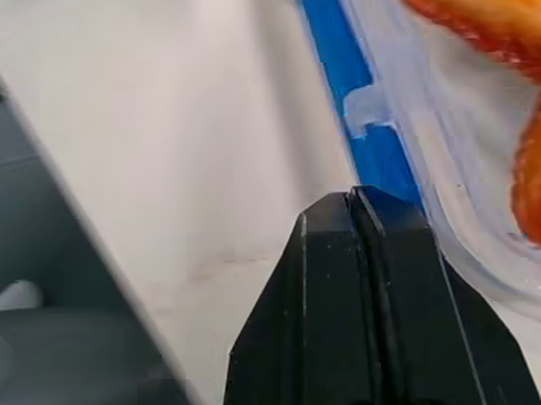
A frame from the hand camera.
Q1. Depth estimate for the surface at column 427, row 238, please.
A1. 2.9 in

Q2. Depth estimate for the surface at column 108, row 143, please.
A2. 8.8 in

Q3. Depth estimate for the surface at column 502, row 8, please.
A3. 5.6 in

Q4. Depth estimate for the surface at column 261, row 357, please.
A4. 2.5 in

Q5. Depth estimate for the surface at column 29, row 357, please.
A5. 14.1 in

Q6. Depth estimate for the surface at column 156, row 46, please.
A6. 9.5 in

